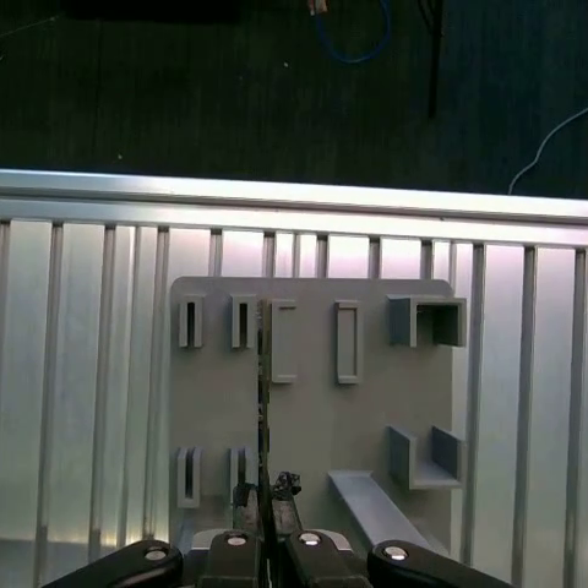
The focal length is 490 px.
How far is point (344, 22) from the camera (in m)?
1.168
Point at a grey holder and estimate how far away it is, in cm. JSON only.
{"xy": [435, 472], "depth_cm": 33.7}
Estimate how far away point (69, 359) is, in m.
0.357
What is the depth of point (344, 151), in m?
1.155
